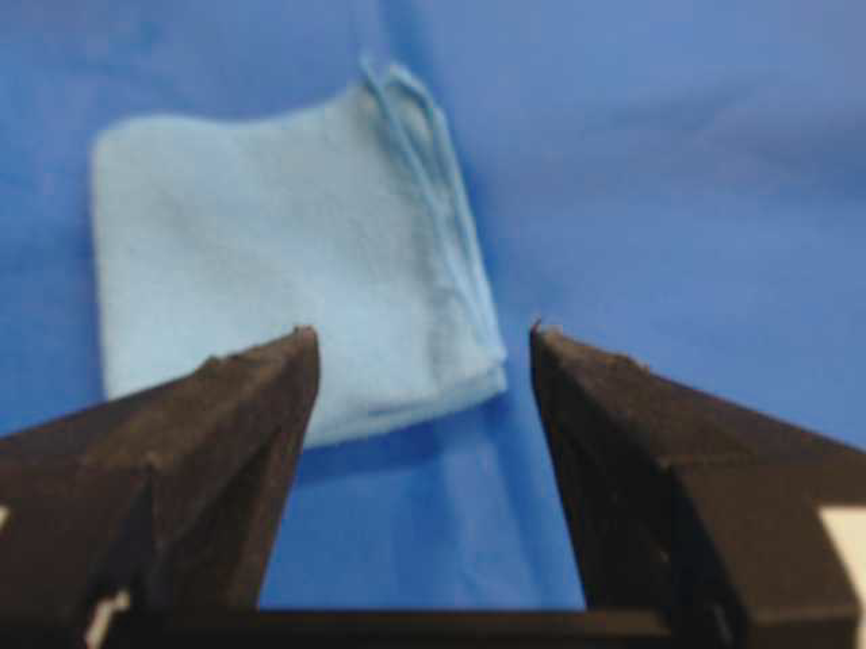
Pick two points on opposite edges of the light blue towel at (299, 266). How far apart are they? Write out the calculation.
True span ≈ 14.8 cm
Endpoints: (100, 310), (474, 228)
Apparent span = √((474 - 100)² + (310 - 228)²) = 383 px
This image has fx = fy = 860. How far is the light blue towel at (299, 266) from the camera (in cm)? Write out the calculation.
Depth = focal length · true span / apparent span = 860 · 14.8 / 383 = 33.2 cm
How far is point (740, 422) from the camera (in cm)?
9.7
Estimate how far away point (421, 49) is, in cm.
39.1
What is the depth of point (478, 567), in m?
0.296
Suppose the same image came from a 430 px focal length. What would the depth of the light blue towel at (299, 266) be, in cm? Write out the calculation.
Depth = focal length · true span / apparent span = 430 · 14.8 / 383 = 16.6 cm
